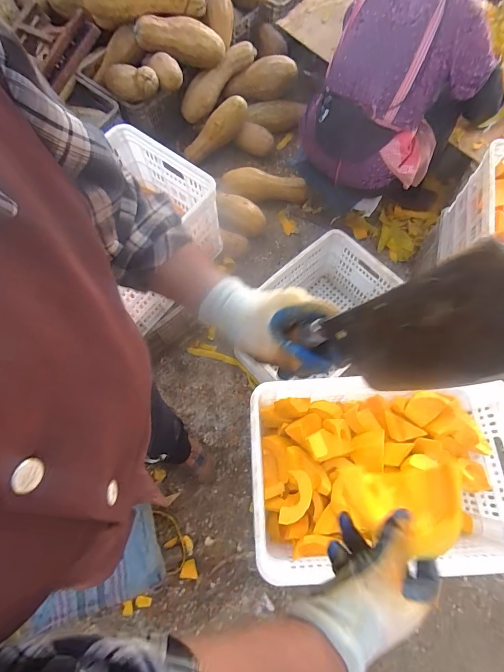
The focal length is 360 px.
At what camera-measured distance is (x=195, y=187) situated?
1043 mm

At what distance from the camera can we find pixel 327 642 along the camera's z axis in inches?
10.46

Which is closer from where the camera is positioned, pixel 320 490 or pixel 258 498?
pixel 258 498

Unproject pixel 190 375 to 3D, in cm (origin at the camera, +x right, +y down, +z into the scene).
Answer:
(-23.3, 14.8, 135.1)

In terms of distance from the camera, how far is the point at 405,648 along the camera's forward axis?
1060 millimetres

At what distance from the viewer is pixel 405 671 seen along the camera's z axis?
3.421ft

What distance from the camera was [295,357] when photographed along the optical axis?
0.319 meters

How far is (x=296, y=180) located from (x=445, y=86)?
656mm

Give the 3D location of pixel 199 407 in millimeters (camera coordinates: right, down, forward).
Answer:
(-192, 263, 1314)

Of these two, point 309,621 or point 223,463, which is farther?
point 223,463

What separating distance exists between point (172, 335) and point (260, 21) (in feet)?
5.743

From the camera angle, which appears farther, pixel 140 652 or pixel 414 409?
pixel 414 409

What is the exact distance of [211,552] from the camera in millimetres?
1155

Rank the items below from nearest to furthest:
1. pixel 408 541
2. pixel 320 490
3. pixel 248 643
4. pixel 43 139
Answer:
pixel 43 139
pixel 248 643
pixel 408 541
pixel 320 490

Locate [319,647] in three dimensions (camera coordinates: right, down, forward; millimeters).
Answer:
(50, 229, 264)

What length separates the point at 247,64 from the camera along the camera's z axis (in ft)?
5.550

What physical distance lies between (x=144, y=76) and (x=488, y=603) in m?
2.171

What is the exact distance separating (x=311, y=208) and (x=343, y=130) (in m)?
0.378

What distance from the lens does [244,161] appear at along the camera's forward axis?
1.747 m

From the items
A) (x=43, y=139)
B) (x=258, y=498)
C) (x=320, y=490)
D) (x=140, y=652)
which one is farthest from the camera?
(x=320, y=490)

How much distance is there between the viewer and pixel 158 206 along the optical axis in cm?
38.1

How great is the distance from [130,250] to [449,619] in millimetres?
1418

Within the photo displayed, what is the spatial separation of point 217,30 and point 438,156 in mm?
1133
